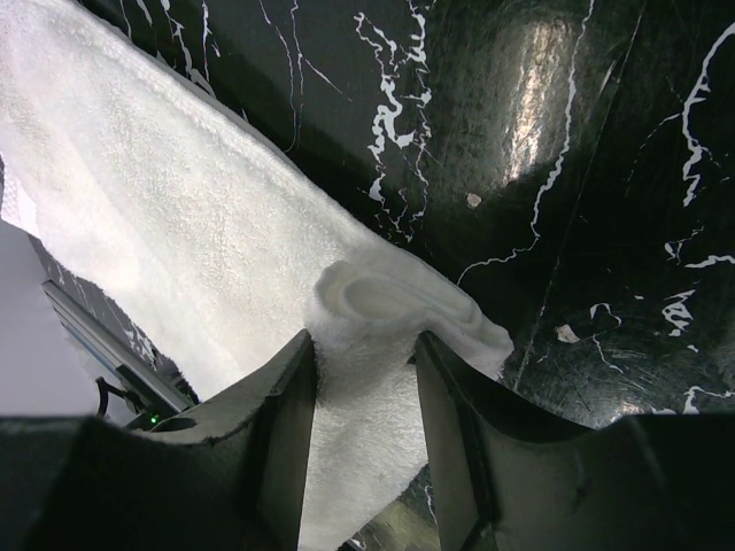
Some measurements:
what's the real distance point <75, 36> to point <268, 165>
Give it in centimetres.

~10.5 cm.

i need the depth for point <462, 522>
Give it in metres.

~0.081 m.

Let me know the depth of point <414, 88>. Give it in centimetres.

~12.8 cm.

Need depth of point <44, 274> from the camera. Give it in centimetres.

~60.8 cm.

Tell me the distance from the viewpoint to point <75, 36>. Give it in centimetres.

~18.1 cm.

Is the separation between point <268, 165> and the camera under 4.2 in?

Nope.

